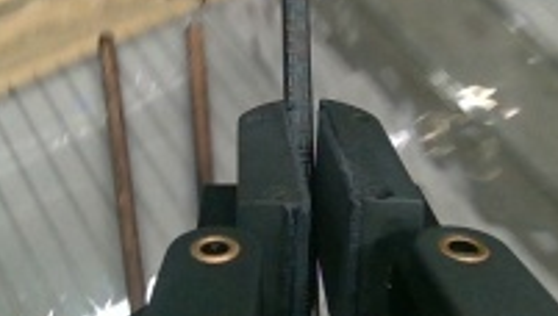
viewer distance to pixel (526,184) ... 16 centimetres
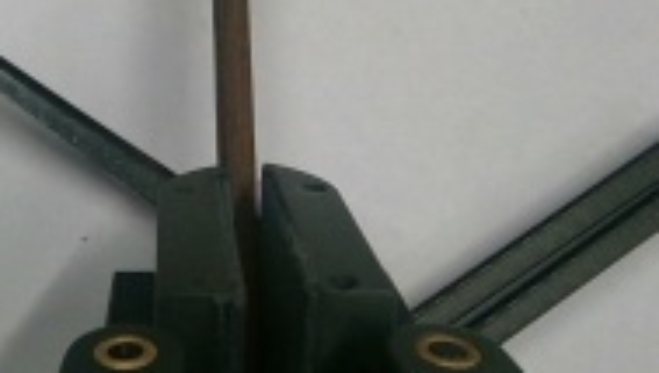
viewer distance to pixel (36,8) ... 14 centimetres
